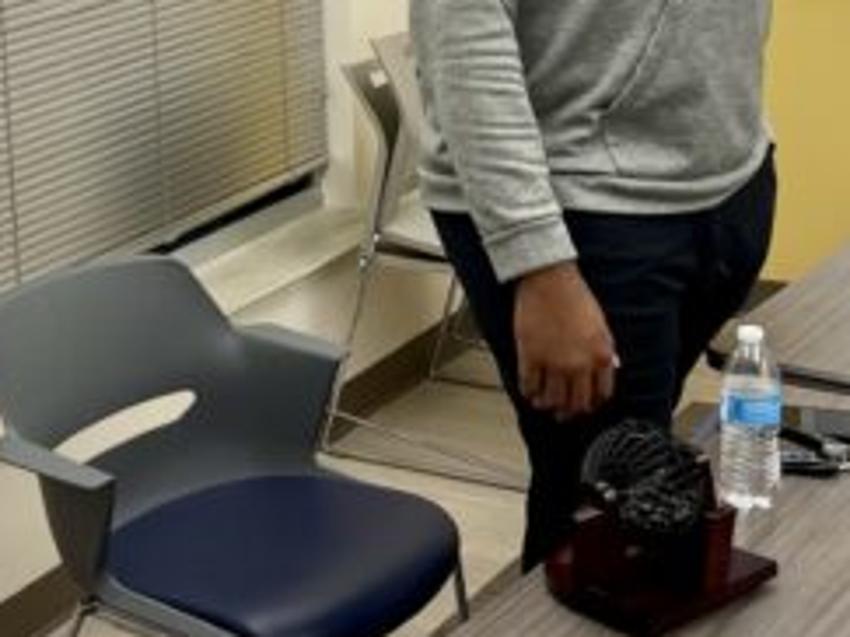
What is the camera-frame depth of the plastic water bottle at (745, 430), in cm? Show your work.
Edges: (753, 324), (746, 513)
Physical size across the view ≈ 19.1 cm
Size in pixels = √((753 - 746)² + (513 - 324)²) = 189 px
Focal length ≈ 2070 px
Distance = focal length × physical size / size in pixels = 2070 × 19.1 / 189 = 209.2 cm
